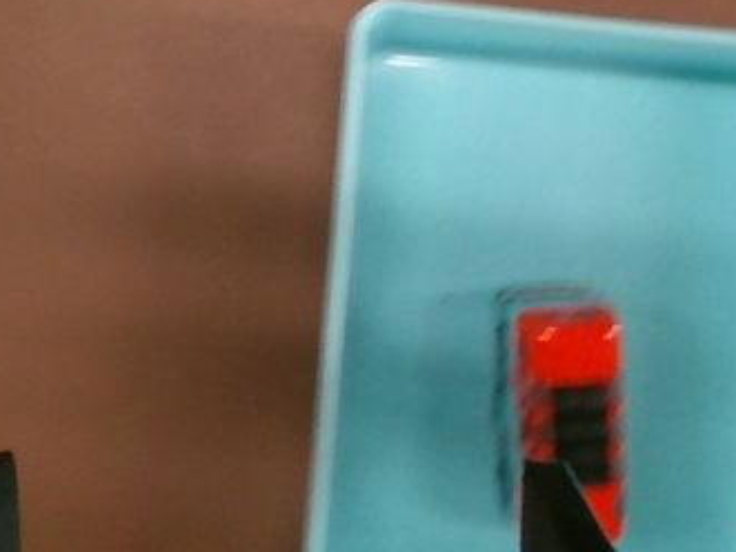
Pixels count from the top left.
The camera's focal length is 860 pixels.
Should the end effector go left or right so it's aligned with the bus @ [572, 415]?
right
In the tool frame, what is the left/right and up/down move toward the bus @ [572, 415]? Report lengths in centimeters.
11.8 centimeters right, 7.4 centimeters down
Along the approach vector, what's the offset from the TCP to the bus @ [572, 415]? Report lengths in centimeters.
about 20.7 centimeters
